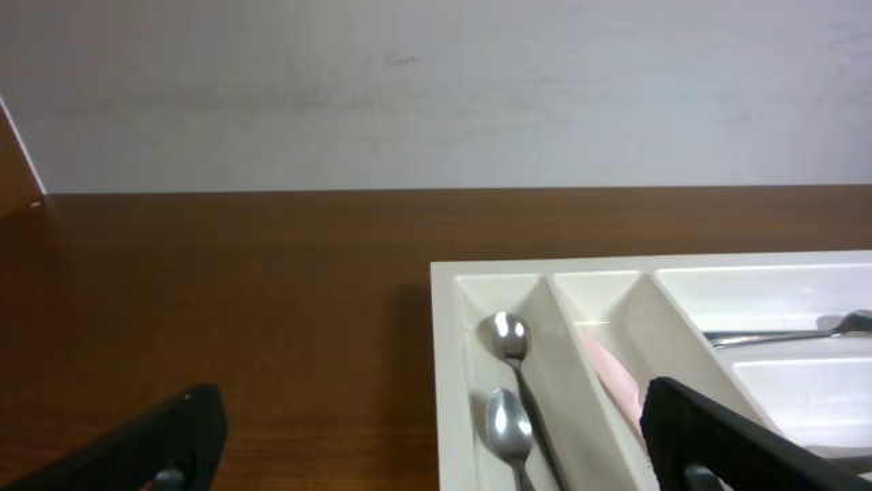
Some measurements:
Prompt: The metal spoon at column 510, row 329, left or right of the fingertips, and how much, in meters? Count left as positive.
Response: -0.056

Prompt: how far in front of the tool tip is the metal spoon at column 510, row 329, along the approach
Measure in meters.
Response: 0.205

